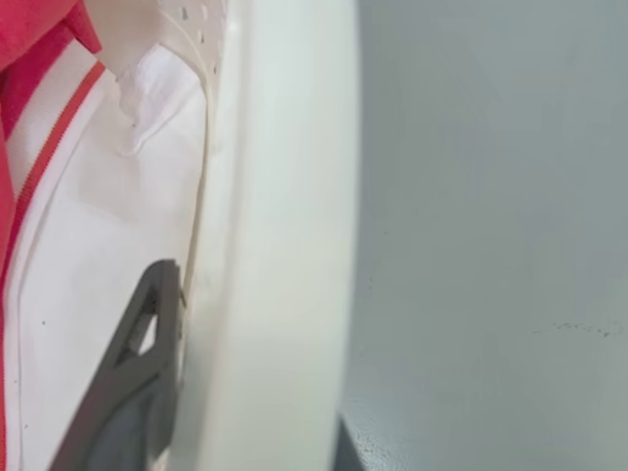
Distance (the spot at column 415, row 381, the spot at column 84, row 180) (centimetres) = 15.1
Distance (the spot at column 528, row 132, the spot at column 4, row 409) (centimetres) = 19.3
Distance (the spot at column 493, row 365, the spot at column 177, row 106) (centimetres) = 15.4
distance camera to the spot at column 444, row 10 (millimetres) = 225
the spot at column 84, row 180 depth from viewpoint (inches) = 5.4
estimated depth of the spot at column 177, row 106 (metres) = 0.149
